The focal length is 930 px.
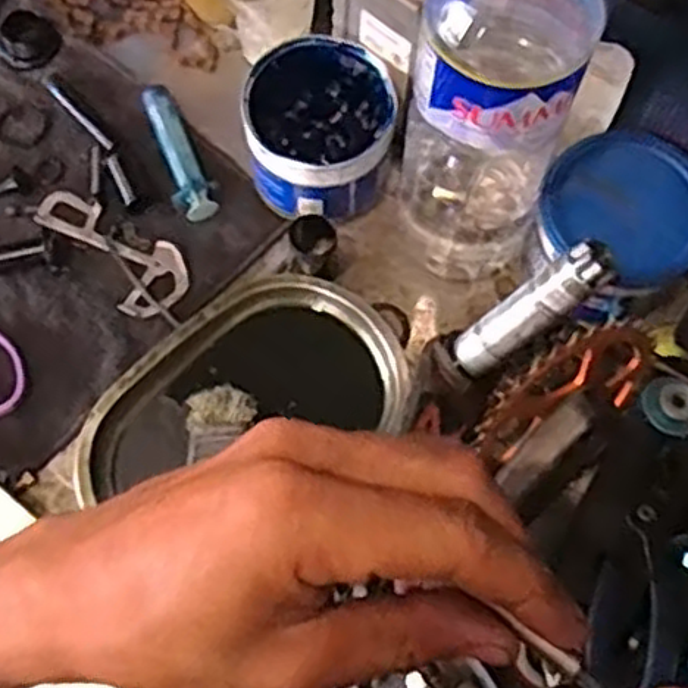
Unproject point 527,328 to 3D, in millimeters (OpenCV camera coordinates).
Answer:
(109, -10, 560)

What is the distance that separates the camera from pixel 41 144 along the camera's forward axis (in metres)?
0.688

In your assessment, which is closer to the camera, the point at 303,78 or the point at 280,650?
the point at 280,650

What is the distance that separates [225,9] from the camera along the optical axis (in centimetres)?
71.0

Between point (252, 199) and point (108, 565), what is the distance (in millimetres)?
450

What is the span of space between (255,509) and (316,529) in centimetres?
1.6

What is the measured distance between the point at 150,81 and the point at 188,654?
567 millimetres

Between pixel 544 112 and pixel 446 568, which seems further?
pixel 544 112

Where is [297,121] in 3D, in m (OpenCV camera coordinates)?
(-0.034, -0.161, 0.665)

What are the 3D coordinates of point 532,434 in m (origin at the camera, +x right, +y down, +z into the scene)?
(0.106, 0.051, 0.530)

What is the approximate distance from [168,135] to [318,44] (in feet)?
0.439

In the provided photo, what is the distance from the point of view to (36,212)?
26.21 inches

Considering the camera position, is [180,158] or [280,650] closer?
[280,650]

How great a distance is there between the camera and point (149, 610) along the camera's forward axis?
0.243m

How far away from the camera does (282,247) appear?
67.0cm

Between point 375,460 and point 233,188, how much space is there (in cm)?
45.6

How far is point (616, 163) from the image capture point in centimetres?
58.4

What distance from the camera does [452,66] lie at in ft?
1.475

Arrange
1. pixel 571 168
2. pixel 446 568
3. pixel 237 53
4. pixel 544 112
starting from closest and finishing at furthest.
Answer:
pixel 446 568, pixel 544 112, pixel 571 168, pixel 237 53

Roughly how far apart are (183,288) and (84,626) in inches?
16.55

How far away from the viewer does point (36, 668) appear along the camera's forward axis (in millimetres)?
262

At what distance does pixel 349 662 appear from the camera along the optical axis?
0.254 metres

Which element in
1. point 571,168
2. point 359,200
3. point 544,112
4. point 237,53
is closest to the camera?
point 544,112
